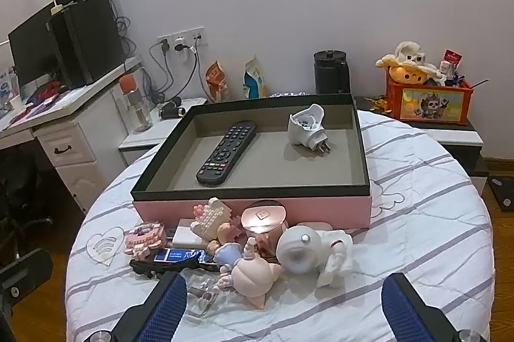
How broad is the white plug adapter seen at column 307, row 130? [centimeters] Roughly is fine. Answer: 5 cm
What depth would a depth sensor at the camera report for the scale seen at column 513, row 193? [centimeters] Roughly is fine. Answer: 123 cm
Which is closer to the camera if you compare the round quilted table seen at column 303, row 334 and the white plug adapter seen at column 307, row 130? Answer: the round quilted table
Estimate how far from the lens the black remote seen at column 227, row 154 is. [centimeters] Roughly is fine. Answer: 44 cm
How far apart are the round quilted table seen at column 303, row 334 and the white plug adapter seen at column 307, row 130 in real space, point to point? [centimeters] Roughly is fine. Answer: 28 cm
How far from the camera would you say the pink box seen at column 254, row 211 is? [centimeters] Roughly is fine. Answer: 30 cm
